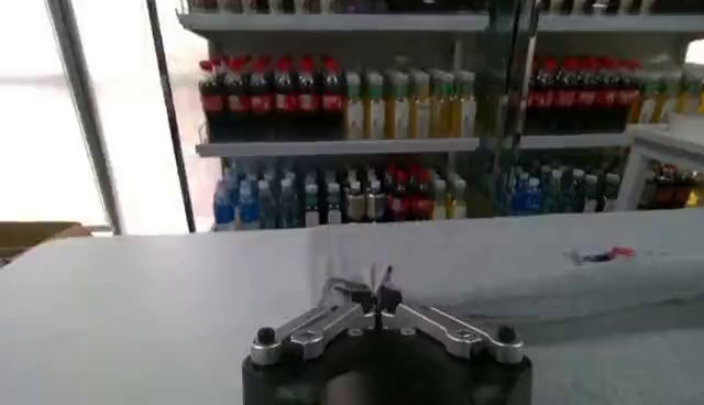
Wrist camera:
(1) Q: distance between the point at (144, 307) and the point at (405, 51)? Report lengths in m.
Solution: About 1.366 m
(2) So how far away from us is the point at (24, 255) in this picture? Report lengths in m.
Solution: About 0.363 m
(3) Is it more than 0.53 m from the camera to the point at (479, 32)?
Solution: Yes
